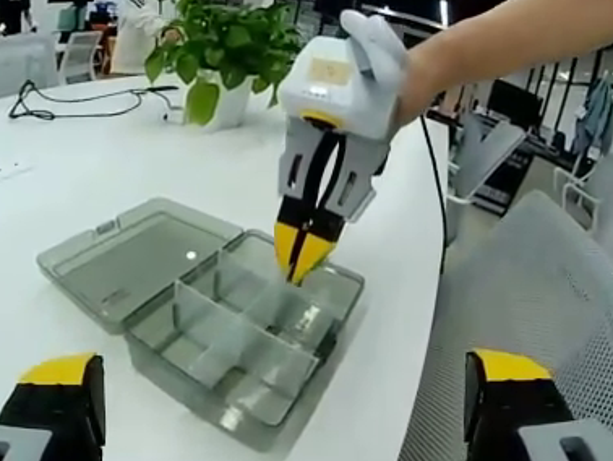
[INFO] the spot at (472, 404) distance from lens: 9 cm.
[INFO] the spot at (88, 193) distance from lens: 37 cm.
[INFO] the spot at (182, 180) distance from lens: 46 cm.
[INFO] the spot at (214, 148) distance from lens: 59 cm.
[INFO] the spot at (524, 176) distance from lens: 260 cm.
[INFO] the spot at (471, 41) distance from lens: 22 cm.
